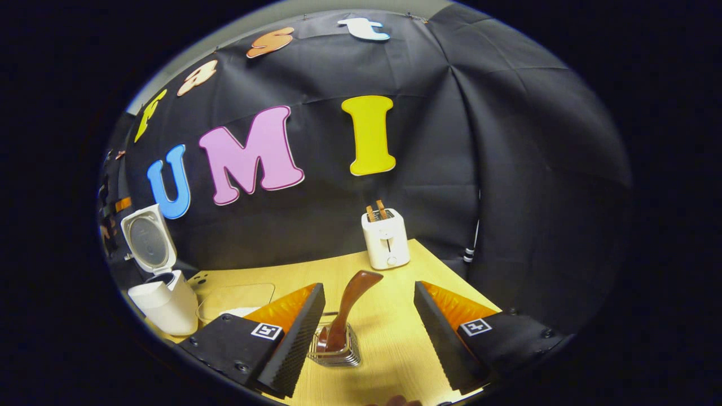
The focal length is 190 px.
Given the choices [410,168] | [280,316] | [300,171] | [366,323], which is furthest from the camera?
[410,168]

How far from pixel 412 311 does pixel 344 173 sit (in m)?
0.489

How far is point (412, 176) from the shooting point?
616 millimetres

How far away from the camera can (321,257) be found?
27.07 inches

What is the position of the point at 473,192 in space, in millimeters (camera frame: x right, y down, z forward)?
(417, -74, 598)

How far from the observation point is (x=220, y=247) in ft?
1.926

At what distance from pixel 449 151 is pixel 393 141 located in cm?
20.9

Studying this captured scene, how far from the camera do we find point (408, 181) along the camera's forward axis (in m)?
0.624

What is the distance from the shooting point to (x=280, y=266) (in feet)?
2.217

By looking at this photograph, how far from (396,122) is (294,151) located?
353 mm

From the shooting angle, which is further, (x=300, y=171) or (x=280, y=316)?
(x=300, y=171)

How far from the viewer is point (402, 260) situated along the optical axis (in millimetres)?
520

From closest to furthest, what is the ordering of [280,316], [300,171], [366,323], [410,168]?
[280,316]
[366,323]
[300,171]
[410,168]

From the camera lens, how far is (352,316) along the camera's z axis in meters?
0.346

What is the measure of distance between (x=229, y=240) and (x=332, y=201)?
1.521 ft

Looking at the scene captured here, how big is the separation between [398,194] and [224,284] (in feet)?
2.679

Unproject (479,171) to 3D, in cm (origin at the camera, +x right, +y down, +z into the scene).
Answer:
(43.5, -15.9, 56.9)

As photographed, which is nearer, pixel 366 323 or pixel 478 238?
pixel 366 323

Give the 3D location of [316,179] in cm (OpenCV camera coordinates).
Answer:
(-14.8, -10.9, 57.3)

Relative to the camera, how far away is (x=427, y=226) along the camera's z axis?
666 mm

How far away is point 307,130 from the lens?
0.506 m

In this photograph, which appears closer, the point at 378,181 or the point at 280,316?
the point at 280,316

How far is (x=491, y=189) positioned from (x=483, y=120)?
28.3 centimetres
